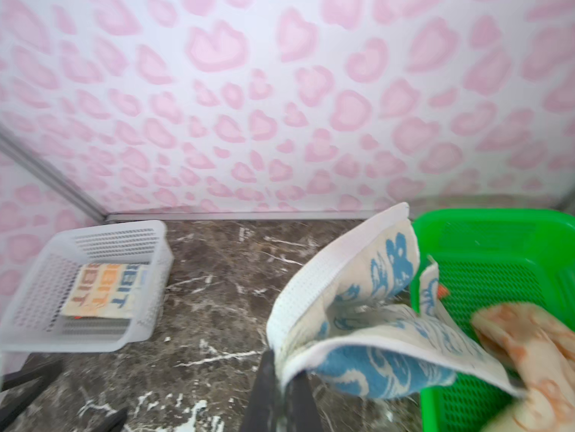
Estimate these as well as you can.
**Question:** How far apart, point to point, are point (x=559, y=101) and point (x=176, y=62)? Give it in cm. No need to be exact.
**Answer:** I get 58 centimeters.

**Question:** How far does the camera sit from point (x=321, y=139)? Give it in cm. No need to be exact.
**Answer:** Depth: 49 centimeters.

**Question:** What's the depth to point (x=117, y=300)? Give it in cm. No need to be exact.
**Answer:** 58 centimeters from the camera.

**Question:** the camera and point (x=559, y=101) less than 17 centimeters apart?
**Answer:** No.

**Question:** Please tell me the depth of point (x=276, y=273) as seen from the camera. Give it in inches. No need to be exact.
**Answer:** 22 inches from the camera.

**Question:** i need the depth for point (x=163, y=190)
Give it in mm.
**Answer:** 685 millimeters from the camera.

